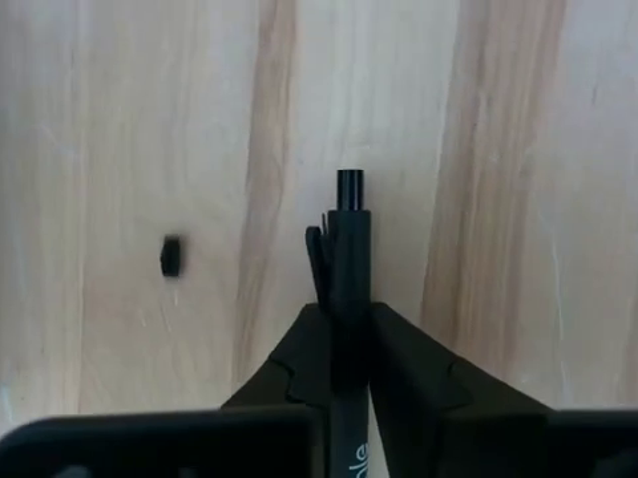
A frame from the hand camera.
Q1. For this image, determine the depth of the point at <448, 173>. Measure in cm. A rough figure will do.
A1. roughly 8 cm

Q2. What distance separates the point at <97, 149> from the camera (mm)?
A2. roughly 85 mm

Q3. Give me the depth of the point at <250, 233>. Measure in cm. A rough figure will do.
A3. roughly 9 cm

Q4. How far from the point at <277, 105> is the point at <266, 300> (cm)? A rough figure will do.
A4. roughly 4 cm

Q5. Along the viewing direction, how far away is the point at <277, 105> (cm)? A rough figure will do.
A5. roughly 8 cm

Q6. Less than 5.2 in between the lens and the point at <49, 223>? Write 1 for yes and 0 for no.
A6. 1

